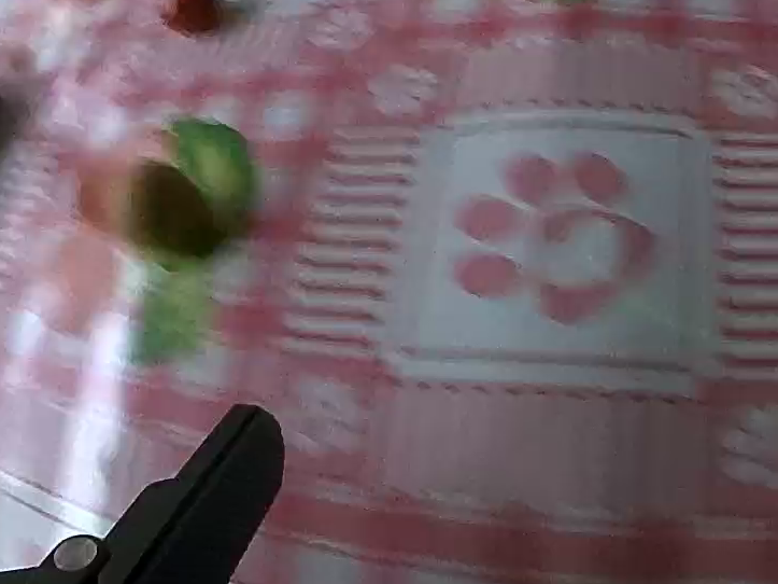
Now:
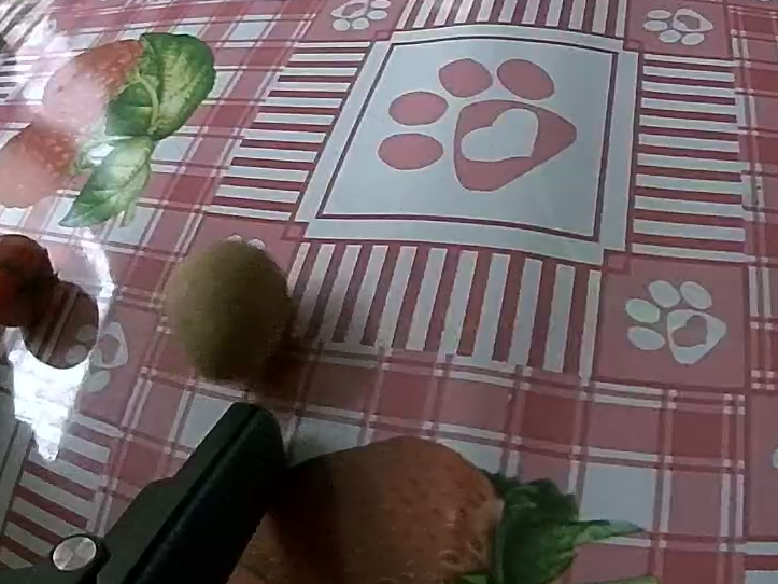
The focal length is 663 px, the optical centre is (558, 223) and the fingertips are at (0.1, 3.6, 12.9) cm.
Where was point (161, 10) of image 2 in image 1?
[186, 88]
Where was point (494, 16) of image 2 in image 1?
[553, 94]
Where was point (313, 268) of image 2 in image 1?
[410, 415]
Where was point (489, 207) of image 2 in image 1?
[577, 340]
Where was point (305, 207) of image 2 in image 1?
[388, 343]
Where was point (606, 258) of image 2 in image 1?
[698, 388]
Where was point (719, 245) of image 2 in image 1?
out of view
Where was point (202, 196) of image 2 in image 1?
[277, 331]
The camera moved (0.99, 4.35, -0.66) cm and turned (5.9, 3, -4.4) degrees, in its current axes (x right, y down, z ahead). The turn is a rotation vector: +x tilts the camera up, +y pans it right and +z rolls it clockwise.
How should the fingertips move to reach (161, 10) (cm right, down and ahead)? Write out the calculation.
In image 1: (186, 88)
Lens distortion: too large to triangulate
Depth by eye ≈ 20.9 cm
Right of the camera ≈ -15.0 cm
Down from the camera ≈ -8.1 cm
Offset = (right, down, depth) − fingertips = (-15.0, -8.1, 20.9) − (0.1, 3.6, 12.9) = (-15.1, -11.7, 8.0) cm
Between the fingers? no
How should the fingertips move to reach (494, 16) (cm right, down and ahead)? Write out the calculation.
In image 1: (553, 94)
Lens distortion: small
With the camera's turn undone = (553, 94) rotated by (-5.9, -3, 4.4) degrees = (526, 162)
Disparity in y = 162 − 16 = 146 px
Pixels from centre = 162 − 223 = -61 px
Depth = (focal length × move down − pixels from centre × move ahead) ÷ disparity = (663 × 4.35 − (-61) × (-0.66)) ÷ 146 = (2884.05 − 40.26) ÷ 146 = 2843.79 ÷ 146 = 19.5 cm
Right of the camera ≈ -1.9 cm
Down from the camera ≈ -6.3 cm
Offset = (right, down, depth) − fingertips = (-1.9, -6.3, 19.5) − (0.1, 3.6, 12.9) = (-2.0, -9.9, 6.6) cm
Between the fingers? no
